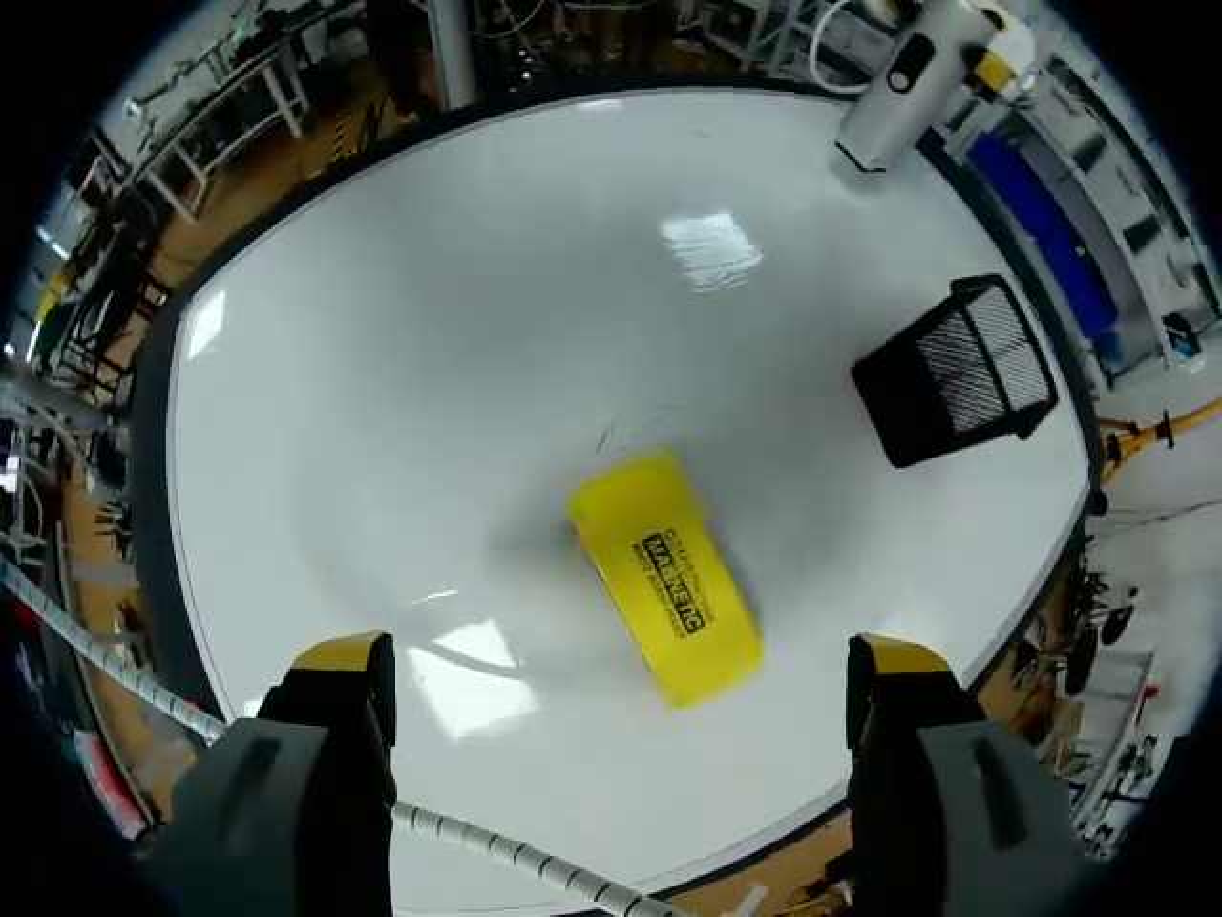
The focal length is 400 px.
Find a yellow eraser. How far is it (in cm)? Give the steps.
Location: (638, 516)
Edges: (617, 605), (716, 555)
Span in the image = √((716 - 617)² + (605 - 555)²) = 111 px
True span ≈ 4.6 cm
Depth = focal length · true span / span in the image = 400 · 4.6 / 111 = 16.6 cm
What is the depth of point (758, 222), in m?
0.23
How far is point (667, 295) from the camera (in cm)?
21.3
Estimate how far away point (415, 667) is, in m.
0.17
